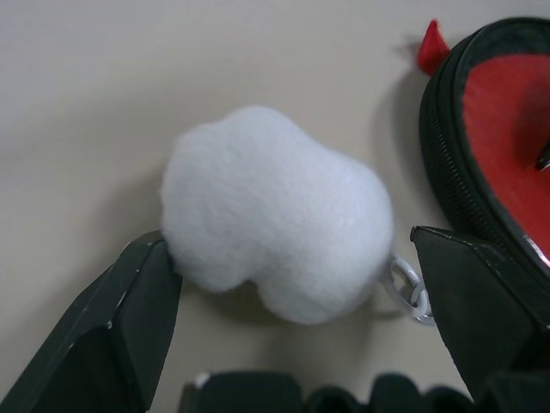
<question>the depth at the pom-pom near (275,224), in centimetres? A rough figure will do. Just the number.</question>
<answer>8</answer>
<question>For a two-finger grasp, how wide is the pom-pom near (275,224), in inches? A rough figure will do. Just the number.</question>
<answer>2</answer>
